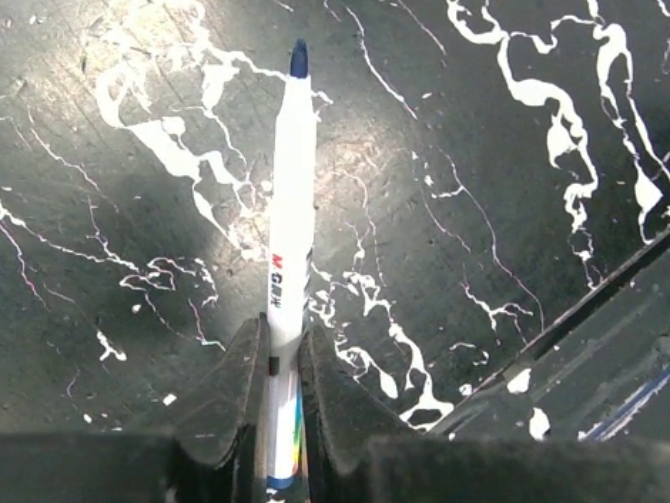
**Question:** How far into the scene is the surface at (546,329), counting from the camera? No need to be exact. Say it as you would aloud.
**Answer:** twenty-nine centimetres

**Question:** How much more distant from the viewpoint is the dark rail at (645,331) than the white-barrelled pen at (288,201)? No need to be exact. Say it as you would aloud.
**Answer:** twenty centimetres

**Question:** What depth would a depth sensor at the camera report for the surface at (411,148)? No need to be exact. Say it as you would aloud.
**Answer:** twenty-five centimetres

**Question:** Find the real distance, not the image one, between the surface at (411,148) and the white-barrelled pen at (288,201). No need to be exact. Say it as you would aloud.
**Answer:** fourteen centimetres

